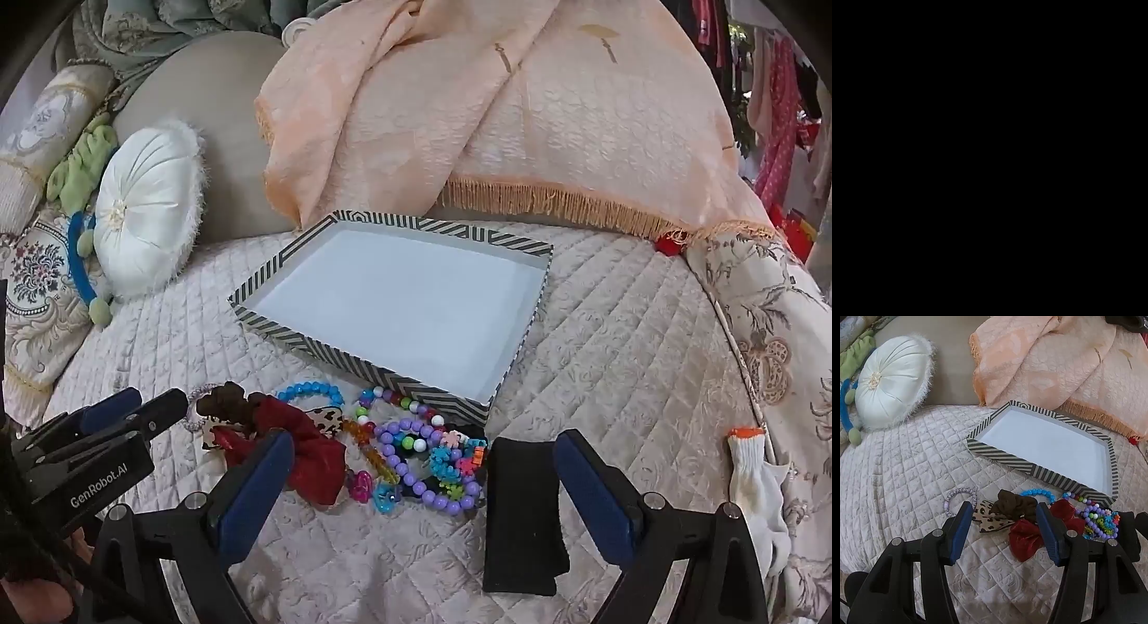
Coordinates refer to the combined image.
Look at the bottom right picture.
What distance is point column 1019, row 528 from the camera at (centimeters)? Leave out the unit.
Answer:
16.2
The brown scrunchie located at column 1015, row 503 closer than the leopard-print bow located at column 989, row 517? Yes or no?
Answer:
Yes
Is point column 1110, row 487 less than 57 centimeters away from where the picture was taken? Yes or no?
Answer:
Yes
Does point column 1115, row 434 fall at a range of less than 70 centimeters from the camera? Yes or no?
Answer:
Yes
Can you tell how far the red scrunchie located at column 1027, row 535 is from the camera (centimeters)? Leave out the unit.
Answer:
16.7
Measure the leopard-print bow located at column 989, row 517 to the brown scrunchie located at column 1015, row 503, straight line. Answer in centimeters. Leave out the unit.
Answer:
5.3
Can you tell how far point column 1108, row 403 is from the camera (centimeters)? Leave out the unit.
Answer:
34.5
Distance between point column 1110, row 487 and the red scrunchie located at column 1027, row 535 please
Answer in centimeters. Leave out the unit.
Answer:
22.3
